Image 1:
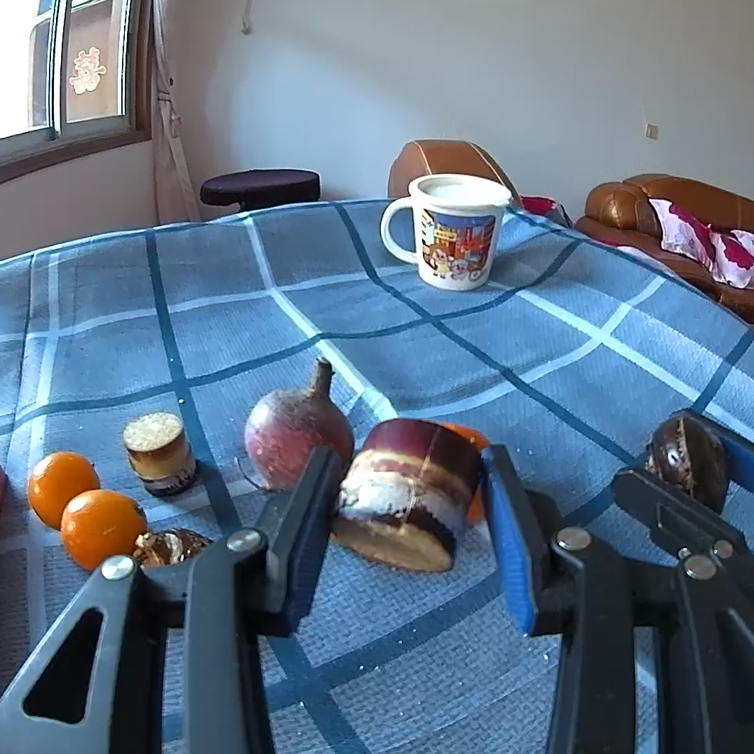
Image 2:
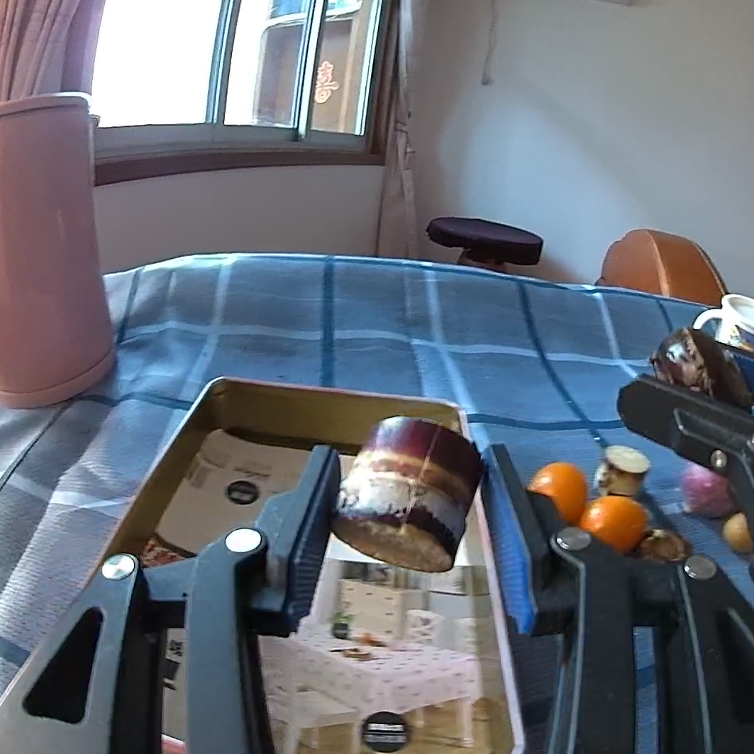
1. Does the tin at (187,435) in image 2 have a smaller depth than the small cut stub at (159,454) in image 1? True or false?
false
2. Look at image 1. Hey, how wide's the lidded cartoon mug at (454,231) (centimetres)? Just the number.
11.4
